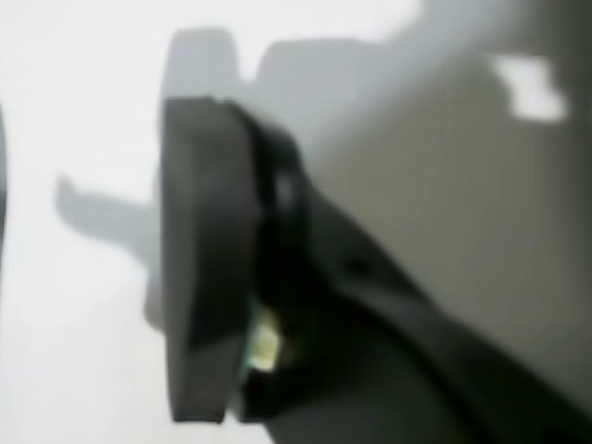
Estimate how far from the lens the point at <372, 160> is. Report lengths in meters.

0.147 m

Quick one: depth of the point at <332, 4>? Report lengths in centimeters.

14.7 cm

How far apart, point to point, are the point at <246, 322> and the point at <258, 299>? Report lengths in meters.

0.003 m

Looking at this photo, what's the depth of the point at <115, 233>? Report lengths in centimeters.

18.0 cm

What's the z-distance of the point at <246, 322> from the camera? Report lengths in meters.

0.090 m

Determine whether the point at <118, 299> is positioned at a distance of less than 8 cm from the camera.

no

